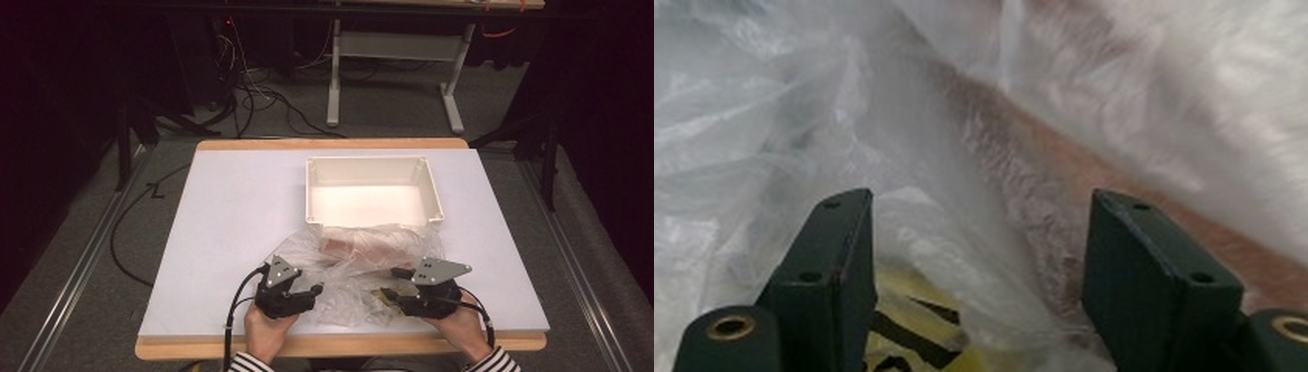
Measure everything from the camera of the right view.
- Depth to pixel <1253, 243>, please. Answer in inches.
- 7.4 in
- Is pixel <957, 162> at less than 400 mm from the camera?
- yep
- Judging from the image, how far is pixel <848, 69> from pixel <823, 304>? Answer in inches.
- 6.2 in
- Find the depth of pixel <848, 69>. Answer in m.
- 0.213 m
